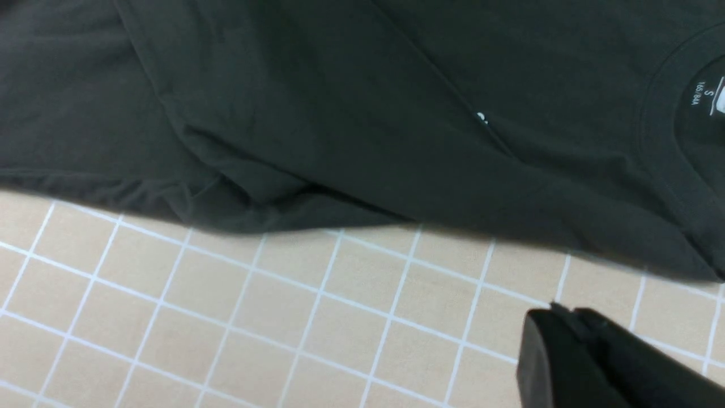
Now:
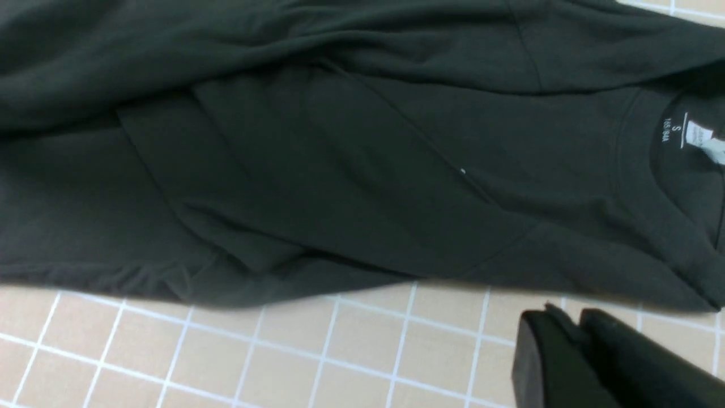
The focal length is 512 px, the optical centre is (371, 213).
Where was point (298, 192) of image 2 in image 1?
[309, 122]
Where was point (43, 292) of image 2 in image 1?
[36, 200]
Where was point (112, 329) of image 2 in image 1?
[107, 244]
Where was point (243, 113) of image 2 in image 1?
[256, 31]
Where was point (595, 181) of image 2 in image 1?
[617, 138]
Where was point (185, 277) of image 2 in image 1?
[185, 199]
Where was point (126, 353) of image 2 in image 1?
[120, 270]
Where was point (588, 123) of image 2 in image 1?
[618, 77]
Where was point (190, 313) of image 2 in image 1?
[188, 235]
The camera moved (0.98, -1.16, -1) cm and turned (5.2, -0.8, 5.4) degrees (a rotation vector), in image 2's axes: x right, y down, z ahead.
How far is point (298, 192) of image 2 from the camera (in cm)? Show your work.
In image 1: (309, 122)
Lens distortion: small
With the camera's turn undone = (309, 122) rotated by (-5.2, 0.8, -5.4) degrees = (311, 175)
Parallax in y = 175 - 192 = -17 px
Pixels from centre = 175 - 213 = -38 px
Depth = (focal length × move down - pixels from centre × move ahead) / parallax = (512 × (-1.16) - (-38) × (-1)) / (-17) = (-593.92 - 38) / (-17) = -631.92 / (-17) = 37.2 cm
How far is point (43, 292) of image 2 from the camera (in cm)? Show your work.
In image 1: (36, 200)
Lens distortion: small
With the camera's turn undone = (36, 200) rotated by (-5.2, 0.8, -5.4) degrees = (47, 278)
Parallax in y = 278 - 292 = -14 px
Pixels from centre = 278 - 213 = 65 px
Depth = (focal length × move down - pixels from centre × move ahead) / parallax = (512 × (-1.16) - 65 × (-1)) / (-14) = (-593.92 - (-65)) / (-14) = -528.92 / (-14) = 37.8 cm
